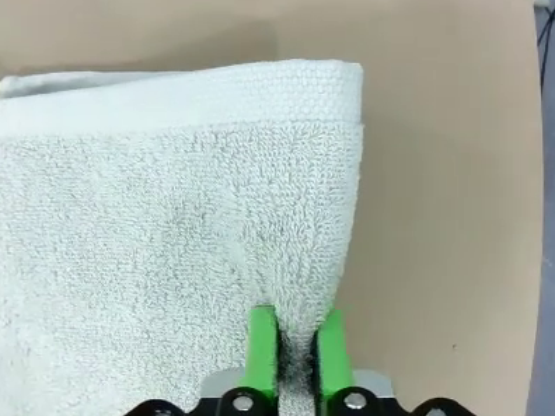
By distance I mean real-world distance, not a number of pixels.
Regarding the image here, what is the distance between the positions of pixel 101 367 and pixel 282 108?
0.378ft

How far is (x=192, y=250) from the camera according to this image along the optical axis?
16.3 centimetres

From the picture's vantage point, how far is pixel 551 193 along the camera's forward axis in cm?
107.4

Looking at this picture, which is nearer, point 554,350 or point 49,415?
point 49,415

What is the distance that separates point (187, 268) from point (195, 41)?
0.304ft

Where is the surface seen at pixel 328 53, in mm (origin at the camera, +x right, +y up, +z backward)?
(20, 61, -194)

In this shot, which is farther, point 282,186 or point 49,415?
point 49,415

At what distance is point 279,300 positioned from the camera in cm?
15.0

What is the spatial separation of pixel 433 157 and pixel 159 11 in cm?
12.7

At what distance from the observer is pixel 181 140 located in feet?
0.52

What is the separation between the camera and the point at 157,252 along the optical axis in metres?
0.17

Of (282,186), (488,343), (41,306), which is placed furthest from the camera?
(488,343)

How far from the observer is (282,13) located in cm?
19.3

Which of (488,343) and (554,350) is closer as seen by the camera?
(488,343)

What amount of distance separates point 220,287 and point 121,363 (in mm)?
52

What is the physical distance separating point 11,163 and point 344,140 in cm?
12.2

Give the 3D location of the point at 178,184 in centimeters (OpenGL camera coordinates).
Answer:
(-3.2, 0.8, -16.1)

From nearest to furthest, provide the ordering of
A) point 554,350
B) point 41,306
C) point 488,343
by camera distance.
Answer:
point 41,306
point 488,343
point 554,350

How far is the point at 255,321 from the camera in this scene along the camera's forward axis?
142 millimetres

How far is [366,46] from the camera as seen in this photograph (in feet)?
0.64

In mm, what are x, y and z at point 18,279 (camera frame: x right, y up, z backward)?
(-100, -28, -178)

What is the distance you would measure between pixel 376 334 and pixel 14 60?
199mm

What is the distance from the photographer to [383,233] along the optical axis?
20.2cm
